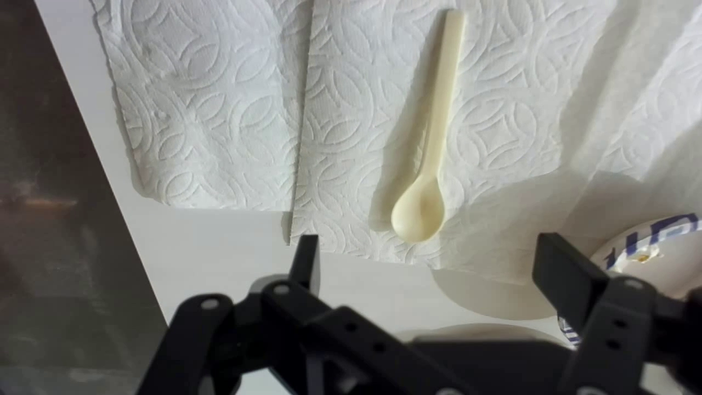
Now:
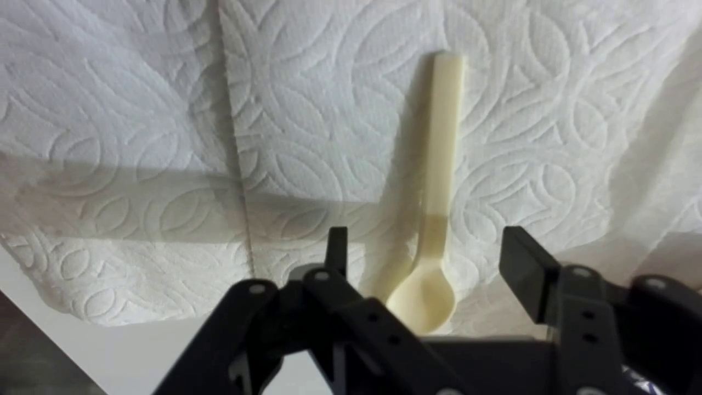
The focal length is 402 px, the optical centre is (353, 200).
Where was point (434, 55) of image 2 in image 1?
[447, 11]
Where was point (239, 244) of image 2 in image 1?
[291, 147]
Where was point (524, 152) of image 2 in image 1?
[501, 90]
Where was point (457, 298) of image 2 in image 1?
[446, 216]
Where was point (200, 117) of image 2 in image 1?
[287, 39]
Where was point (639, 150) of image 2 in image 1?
[580, 98]
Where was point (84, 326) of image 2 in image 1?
[157, 210]
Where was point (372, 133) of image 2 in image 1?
[400, 62]
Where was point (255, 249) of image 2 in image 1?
[303, 152]
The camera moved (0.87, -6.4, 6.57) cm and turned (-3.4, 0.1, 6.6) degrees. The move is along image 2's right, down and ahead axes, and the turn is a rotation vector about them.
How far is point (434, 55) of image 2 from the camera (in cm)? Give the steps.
Match in image 1: (447, 11)
Lens distortion: small
Without the rotation = (447, 11) rotated by (3.4, -0.1, -6.6) degrees = (425, -29)
Disparity in y = -29 - 55 = -84 px
Pixels from centre = -29 - 200 = -229 px
Depth = (focal length · move down - pixels from centre · move ahead) / disparity = (402 · (-6.4) - (-229) · 6.57) / (-84) = (-2572.8 - (-1504.53)) / (-84) = -1068.27 / (-84) = 12.7 cm
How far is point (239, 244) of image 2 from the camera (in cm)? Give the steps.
Match in image 1: (291, 147)
Lens distortion: small
Without the rotation = (291, 147) rotated by (3.4, -0.1, -6.6) degrees = (283, 130)
Disparity in y = 130 - 244 = -114 px
Pixels from centre = 130 - 200 = -70 px
Depth = (focal length · move down - pixels from centre · move ahead) / disparity = (402 · (-6.4) - (-70) · 6.57) / (-114) = (-2572.8 - (-459.9)) / (-114) = -2112.9 / (-114) = 18.5 cm
